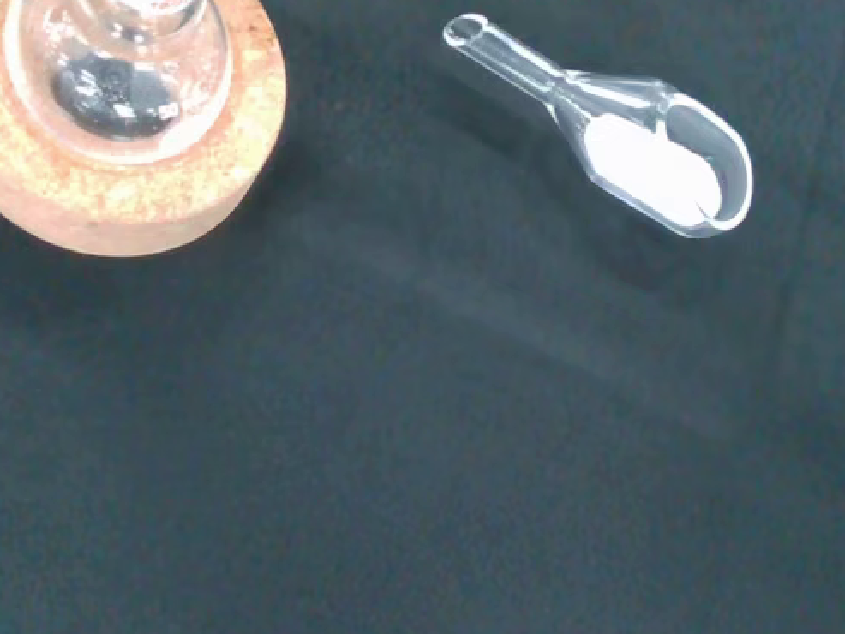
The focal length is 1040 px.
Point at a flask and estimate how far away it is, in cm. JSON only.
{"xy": [117, 53], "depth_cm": 22.9}
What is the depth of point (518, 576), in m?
0.292
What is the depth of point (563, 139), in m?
0.325
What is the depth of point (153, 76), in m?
0.236
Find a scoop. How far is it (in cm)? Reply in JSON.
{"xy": [635, 141], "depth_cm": 31.9}
